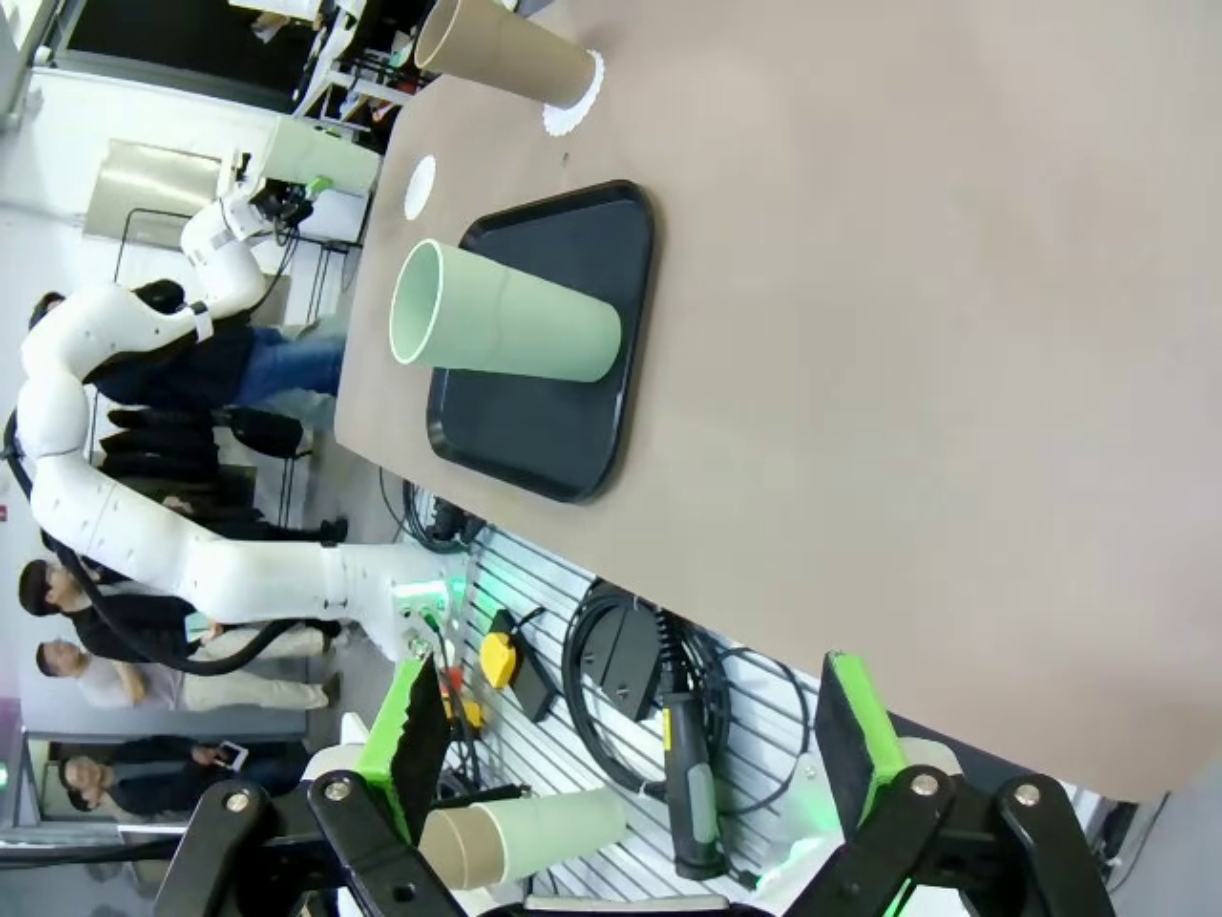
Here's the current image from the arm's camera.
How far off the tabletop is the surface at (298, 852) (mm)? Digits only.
313
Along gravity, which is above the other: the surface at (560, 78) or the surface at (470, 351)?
surface at (470, 351)
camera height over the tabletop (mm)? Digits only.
336
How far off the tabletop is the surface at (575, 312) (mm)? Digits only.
47
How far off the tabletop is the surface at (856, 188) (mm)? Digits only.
0
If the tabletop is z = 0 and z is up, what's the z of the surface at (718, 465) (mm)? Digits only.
0
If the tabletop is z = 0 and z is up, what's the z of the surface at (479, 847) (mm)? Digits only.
38
